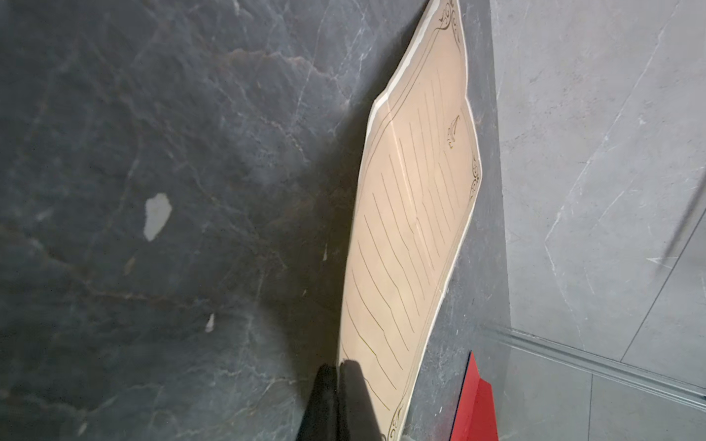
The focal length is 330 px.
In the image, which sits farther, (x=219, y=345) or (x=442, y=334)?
(x=442, y=334)

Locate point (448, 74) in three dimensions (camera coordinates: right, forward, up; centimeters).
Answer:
(6.6, 22.6, 9.5)

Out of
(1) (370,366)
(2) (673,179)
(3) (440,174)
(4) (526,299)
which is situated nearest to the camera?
(1) (370,366)

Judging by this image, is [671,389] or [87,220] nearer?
[87,220]

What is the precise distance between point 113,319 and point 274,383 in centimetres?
6.5

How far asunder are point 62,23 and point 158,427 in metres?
0.090

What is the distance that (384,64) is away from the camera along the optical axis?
6.29 inches

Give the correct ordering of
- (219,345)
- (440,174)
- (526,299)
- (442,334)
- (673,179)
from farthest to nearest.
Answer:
1. (526,299)
2. (673,179)
3. (442,334)
4. (440,174)
5. (219,345)

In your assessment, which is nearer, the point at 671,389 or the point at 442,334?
the point at 442,334

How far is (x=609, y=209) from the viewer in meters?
0.484

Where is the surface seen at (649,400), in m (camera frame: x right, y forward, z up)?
(0.669, 0.810, -0.379)

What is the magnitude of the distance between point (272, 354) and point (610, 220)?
0.558 metres

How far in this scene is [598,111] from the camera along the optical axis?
38.1cm

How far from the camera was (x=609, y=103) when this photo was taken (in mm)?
370

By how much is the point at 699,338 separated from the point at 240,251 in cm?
87.0

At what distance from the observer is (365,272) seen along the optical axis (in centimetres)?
16.6

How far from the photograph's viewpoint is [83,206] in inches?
2.57

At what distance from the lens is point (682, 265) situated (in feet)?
1.691

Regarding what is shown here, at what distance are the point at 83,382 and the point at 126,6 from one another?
7.6cm

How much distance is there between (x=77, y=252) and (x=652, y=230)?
63.6 cm

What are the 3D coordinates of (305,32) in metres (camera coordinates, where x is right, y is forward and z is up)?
(-0.017, 0.111, 0.062)

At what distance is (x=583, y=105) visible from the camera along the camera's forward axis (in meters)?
0.381

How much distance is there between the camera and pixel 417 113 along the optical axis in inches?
7.53
